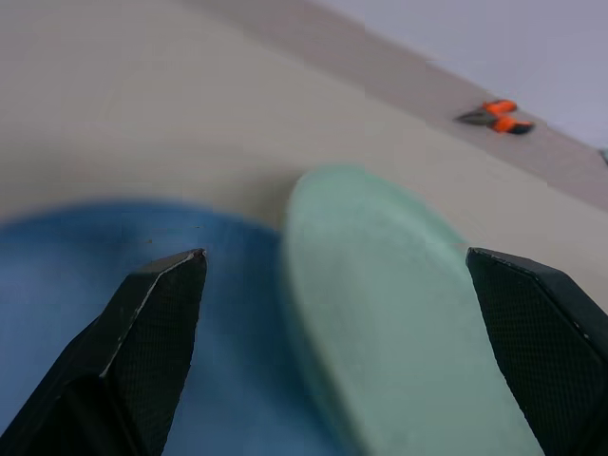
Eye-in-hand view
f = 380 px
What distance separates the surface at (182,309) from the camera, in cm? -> 8.3 cm.
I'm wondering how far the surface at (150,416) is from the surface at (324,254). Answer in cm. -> 14.4 cm.
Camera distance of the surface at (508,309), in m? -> 0.083 m.
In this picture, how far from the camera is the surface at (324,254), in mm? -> 204 mm.
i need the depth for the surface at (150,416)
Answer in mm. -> 66 mm.
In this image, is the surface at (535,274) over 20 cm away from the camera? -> No.
